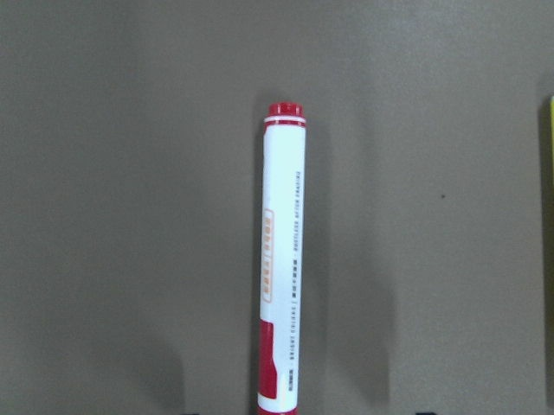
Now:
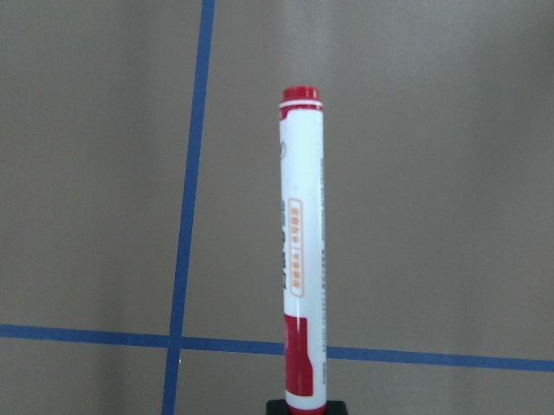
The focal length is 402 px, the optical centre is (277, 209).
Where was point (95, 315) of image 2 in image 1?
out of view
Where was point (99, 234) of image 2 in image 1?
out of view
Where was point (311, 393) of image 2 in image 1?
moved
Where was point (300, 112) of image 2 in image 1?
moved
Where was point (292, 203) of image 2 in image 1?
moved
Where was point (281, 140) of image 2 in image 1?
moved
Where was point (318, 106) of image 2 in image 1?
moved
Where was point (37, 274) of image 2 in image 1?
out of view
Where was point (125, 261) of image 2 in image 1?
out of view
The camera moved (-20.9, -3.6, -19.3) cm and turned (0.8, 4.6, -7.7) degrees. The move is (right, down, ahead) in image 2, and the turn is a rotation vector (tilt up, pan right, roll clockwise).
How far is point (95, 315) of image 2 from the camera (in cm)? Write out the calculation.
In image 1: out of view, so can't triangulate
Estimated depth ≈ 31.8 cm
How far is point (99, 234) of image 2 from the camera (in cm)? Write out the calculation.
In image 1: out of view, so can't triangulate
Estimated depth ≈ 31.7 cm
